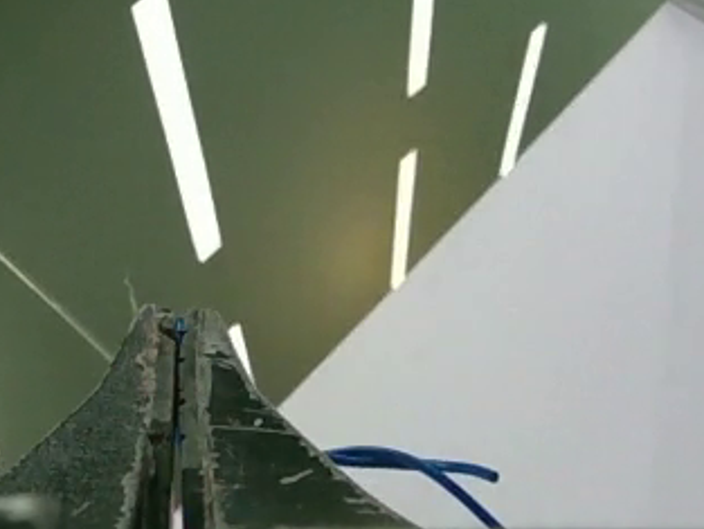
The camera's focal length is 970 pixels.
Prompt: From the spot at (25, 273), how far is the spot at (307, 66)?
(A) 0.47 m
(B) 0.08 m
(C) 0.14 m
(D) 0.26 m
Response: (A)

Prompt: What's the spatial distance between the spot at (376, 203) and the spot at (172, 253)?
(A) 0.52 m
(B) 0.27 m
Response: (B)

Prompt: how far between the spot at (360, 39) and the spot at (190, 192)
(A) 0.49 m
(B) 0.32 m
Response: (B)

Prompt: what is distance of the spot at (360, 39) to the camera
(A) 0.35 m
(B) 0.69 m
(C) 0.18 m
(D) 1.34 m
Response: (D)

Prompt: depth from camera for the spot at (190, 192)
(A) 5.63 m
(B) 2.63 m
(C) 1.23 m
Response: (C)

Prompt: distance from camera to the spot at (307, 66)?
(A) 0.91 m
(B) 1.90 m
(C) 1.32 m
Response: (C)

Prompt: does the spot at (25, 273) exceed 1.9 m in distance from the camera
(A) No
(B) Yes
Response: (A)

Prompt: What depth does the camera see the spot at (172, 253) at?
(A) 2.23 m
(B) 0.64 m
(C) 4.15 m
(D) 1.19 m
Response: (D)

